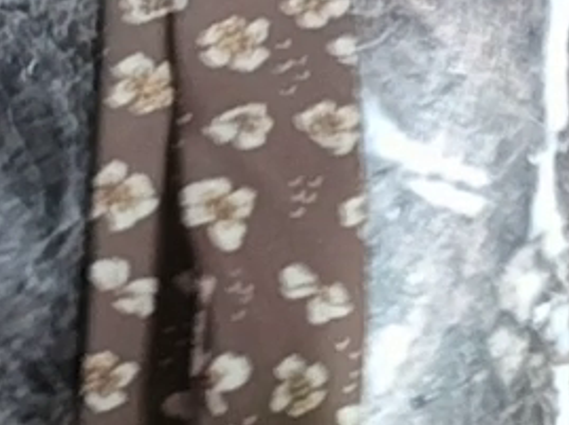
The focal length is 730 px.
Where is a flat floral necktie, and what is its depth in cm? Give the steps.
Pixel: (225, 197)
Endpoints: (99, 127), (361, 144)
Apparent size = sqrt((361 - 99)^2 + (144 - 127)^2) = 263 px
True size ≈ 4.8 cm
Distance = focal length * true size / apparent size = 730 * 4.8 / 263 = 13.3 cm
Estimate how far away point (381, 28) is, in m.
0.14
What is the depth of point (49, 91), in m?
0.13
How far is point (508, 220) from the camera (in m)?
0.13
